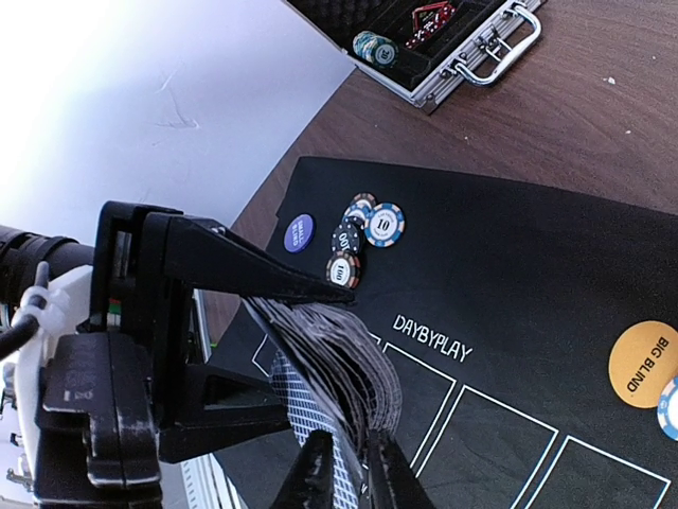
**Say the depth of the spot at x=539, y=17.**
Approx. 28.1 centimetres.

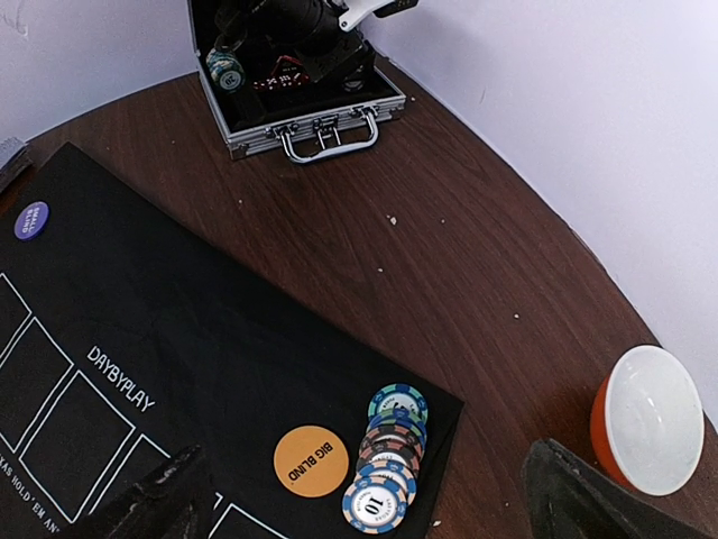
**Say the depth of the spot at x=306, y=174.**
Approx. 36.4 centimetres.

